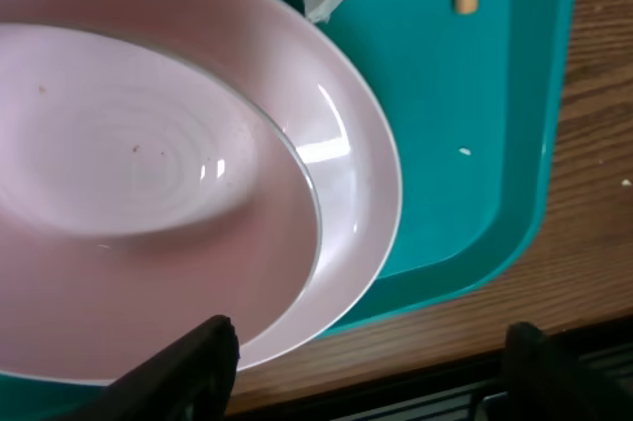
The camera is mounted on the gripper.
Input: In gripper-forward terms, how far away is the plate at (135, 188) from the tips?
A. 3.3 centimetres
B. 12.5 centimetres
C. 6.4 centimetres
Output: C
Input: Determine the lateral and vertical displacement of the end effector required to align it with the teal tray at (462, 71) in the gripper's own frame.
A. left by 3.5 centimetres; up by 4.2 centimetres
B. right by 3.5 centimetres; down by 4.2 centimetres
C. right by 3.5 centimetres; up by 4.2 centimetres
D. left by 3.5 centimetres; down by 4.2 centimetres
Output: C
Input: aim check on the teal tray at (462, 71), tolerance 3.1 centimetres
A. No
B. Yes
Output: A
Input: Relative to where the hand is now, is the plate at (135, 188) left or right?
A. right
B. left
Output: B
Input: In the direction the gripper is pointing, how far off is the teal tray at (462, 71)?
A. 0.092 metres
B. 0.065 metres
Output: A
